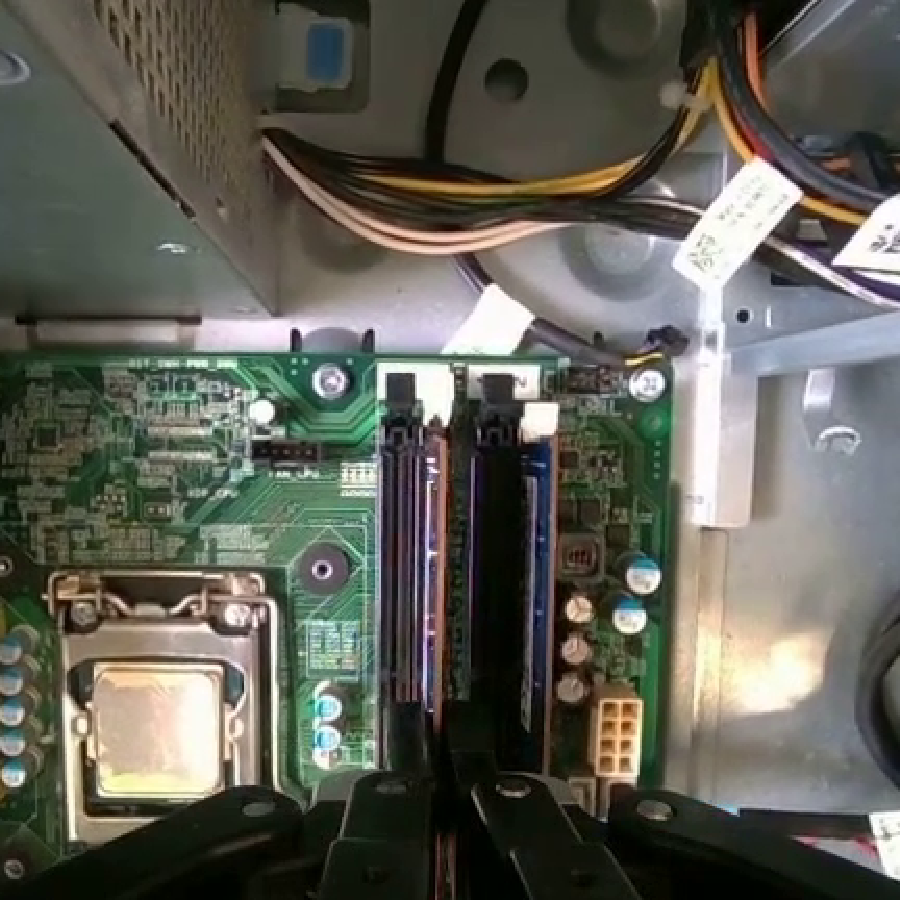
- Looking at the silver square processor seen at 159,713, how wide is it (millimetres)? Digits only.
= 31
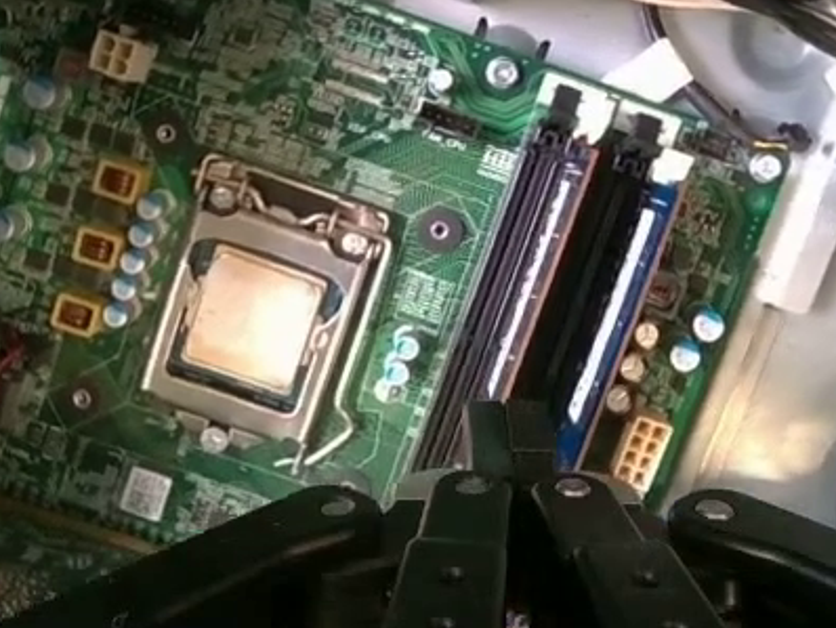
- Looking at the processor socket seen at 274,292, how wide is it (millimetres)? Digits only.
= 50
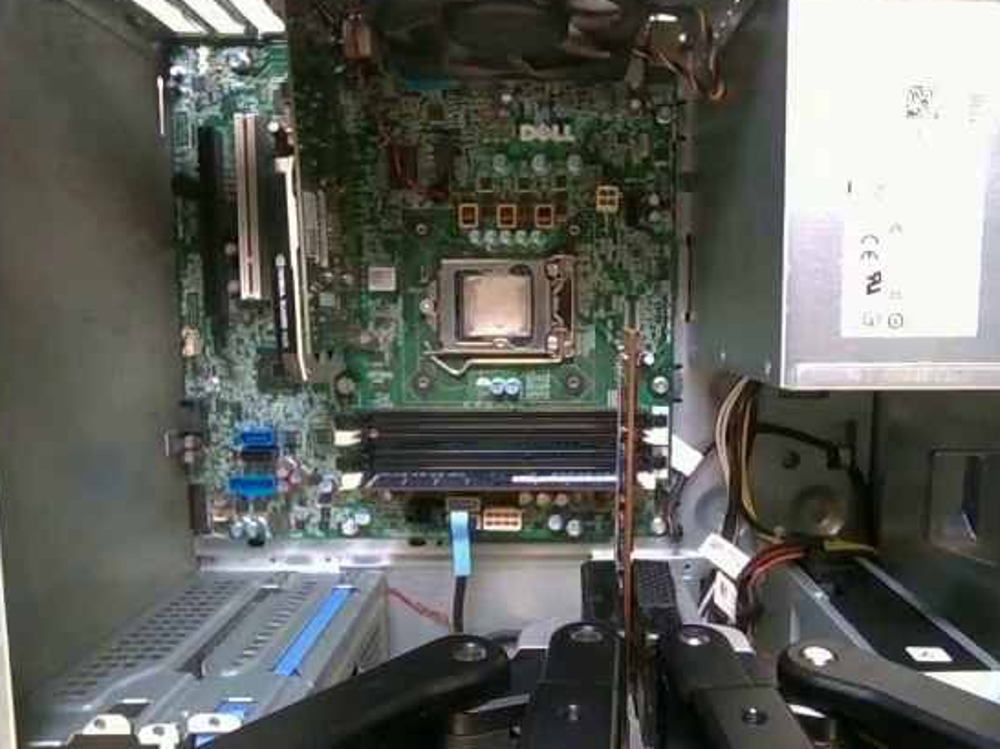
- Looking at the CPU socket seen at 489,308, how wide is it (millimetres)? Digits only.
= 46
